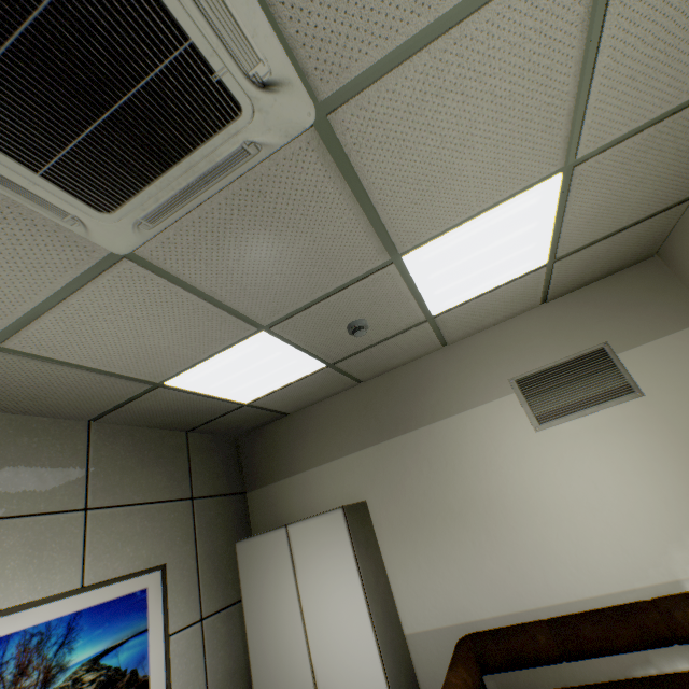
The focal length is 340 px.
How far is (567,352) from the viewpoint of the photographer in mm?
3160

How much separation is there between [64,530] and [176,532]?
934mm

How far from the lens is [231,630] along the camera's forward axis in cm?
320

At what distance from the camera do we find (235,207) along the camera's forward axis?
147 cm

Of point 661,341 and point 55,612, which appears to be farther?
point 661,341

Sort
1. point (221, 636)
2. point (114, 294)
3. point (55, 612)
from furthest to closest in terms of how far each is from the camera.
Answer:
point (221, 636), point (55, 612), point (114, 294)

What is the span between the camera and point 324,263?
1944 mm

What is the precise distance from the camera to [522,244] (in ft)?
7.69

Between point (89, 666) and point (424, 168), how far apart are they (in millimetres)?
3554

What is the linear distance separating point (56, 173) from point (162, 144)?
1.13 feet

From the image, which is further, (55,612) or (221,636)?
(221,636)

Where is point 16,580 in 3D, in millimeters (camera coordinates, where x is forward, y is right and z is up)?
(2088, -1987, -1432)

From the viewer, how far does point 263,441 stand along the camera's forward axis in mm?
4242

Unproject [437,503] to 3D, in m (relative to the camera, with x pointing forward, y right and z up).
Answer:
(3.23, 0.87, -1.49)

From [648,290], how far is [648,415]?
111 centimetres

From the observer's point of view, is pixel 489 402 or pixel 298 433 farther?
pixel 298 433

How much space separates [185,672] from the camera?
2.70 meters

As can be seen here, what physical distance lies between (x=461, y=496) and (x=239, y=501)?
8.05 feet

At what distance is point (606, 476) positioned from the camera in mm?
2781

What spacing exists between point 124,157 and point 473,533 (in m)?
3.51

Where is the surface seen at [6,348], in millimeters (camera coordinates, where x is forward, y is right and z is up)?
(1852, -1814, -20)

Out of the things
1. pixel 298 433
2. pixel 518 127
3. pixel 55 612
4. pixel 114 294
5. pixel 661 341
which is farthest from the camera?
pixel 298 433

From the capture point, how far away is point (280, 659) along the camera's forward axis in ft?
9.32
